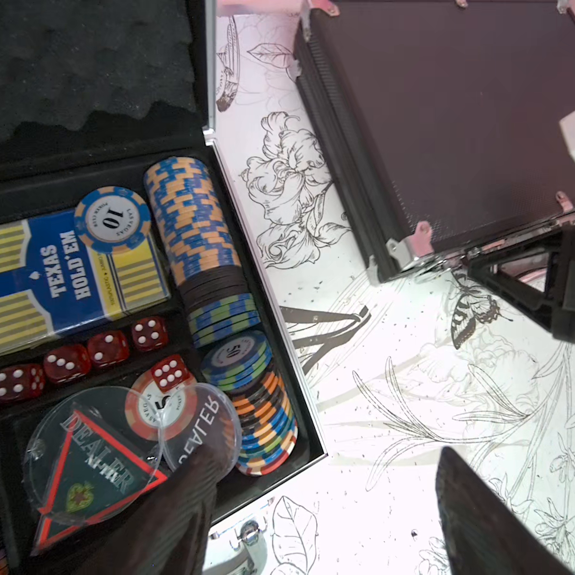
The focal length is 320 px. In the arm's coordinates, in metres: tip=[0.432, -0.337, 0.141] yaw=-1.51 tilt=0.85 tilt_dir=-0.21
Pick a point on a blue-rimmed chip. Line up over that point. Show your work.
Blue-rimmed chip: at (110, 214)
Where the gripper would land: (282, 437)
Error right in the picture ~ -0.104 m
Error up in the picture ~ 0.114 m
Picture right, in the arm's axes = (cos(yaw), sin(yaw)) = (cos(-1.51), sin(-1.51)) = (0.061, -0.998)
Picture up, in the arm's axes = (-sin(yaw), cos(yaw)) = (0.998, 0.061)
Move = error right * picture right + error up * picture up = -0.104 * (0.061, -0.998) + 0.114 * (0.998, 0.061) = (0.107, 0.111) m
Target = tip + move = (0.432, -0.337) + (0.107, 0.111) = (0.539, -0.226) m
Length of the move = sqrt(0.107**2 + 0.111**2) = 0.154 m
Lined up already (within 0.02 m)? 0.154 >= 0.02, so no
